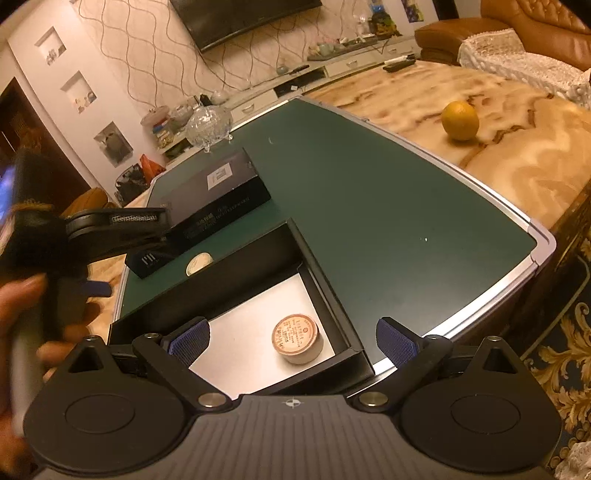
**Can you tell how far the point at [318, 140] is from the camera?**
~51.5 centimeters

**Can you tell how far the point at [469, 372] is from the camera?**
~6.0 centimeters

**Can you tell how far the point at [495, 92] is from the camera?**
~43.1 centimeters

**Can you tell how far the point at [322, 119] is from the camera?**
~57.9 centimeters

